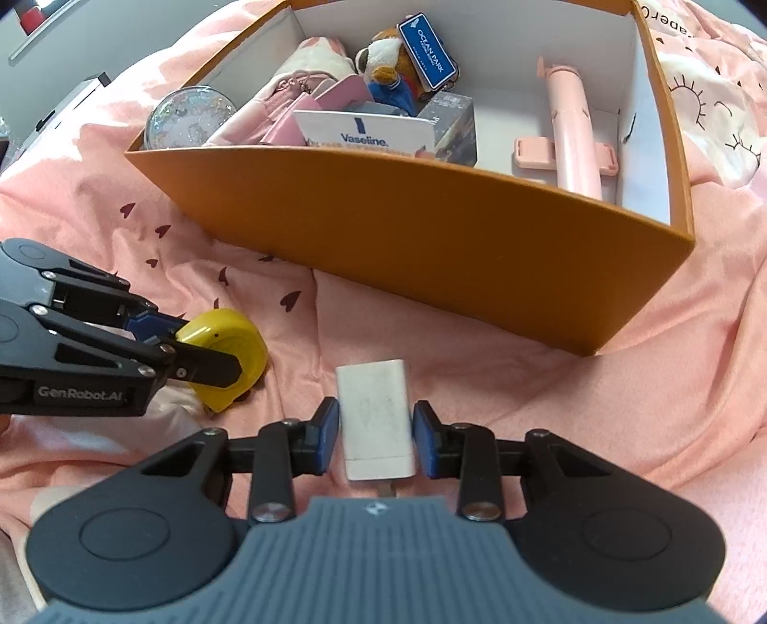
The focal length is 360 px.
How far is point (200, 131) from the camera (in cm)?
19.7
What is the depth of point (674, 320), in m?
0.14
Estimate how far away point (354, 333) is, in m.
0.21
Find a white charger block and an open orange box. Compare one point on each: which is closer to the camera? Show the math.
White charger block: at (374, 408), depth ≈ 14.6 cm
Open orange box: at (431, 216), depth ≈ 11.8 cm
Compare the depths: 11.8 < 14.6
Closer to the camera: open orange box
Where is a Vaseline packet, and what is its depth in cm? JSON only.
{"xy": [360, 134], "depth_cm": 12.4}
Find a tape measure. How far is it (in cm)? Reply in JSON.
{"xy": [230, 346], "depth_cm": 17.9}
